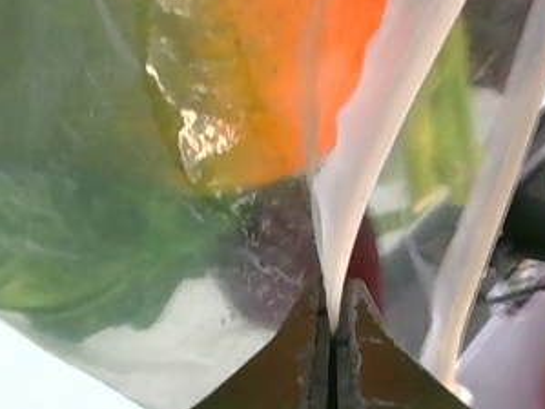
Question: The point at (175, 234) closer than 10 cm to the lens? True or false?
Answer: False

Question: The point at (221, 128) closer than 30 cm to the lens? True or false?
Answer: True

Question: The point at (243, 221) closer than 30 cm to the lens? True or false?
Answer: True

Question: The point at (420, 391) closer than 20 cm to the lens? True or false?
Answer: True

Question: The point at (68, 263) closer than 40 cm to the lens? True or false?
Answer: True

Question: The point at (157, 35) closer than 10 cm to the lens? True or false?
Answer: False

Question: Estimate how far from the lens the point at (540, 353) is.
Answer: Roughly 80.2 cm

